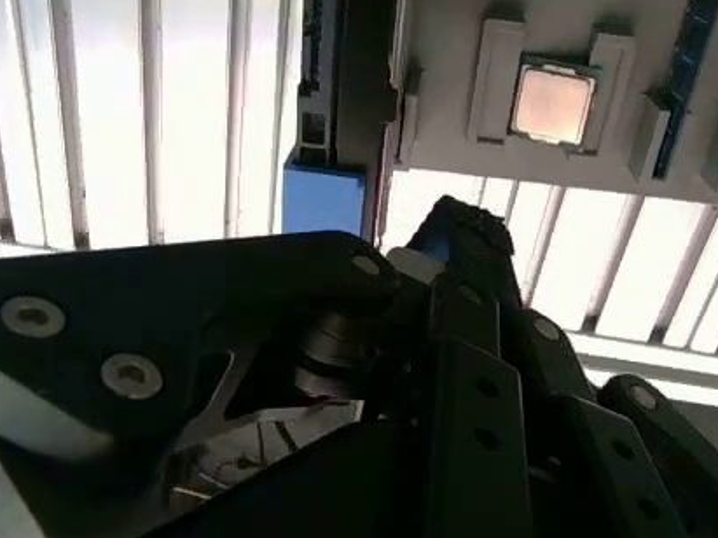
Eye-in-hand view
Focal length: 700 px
need width of the small chip
Answer:
3.2 cm
camera to the small chip distance pls
Answer:
30.2 cm
